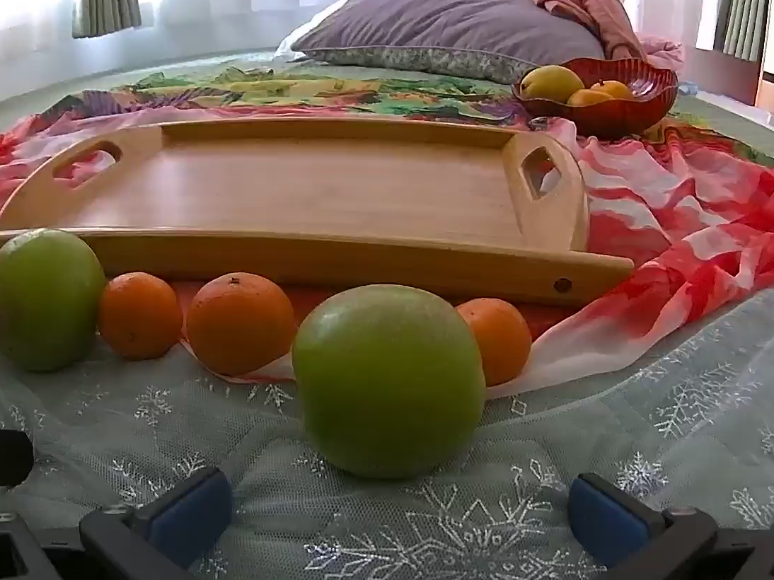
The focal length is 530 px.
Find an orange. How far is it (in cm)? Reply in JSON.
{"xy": [498, 339], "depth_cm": 17.4}
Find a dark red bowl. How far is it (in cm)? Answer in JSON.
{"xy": [628, 117], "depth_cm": 51.2}
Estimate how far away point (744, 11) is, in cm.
118.5
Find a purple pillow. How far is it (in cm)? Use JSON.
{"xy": [452, 26], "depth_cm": 88.7}
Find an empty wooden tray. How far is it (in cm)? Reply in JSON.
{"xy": [332, 185], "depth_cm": 32.6}
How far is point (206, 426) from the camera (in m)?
0.164
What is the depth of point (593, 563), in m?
0.125
